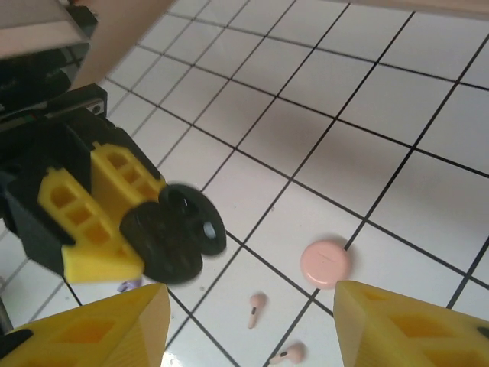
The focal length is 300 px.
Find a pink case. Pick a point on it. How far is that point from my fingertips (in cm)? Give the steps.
Where the fingertips would meet: at (250, 298), depth: about 9.3 cm
Pink case: at (327, 264), depth: about 29.7 cm
Forward = object depth - fingertip depth = 29.7 - 9.3 = 20.4 cm
Right of the fingertips: about 8.0 cm
Down from the fingertips: about 4.2 cm
Total distance = sqrt(forward^2 + right^2 + down^2) = sqrt(20.4^2 + 8.0^2 + 4.2^2) = 22.3 cm
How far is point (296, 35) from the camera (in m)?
0.486
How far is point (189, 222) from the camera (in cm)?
16.2
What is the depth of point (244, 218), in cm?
37.7
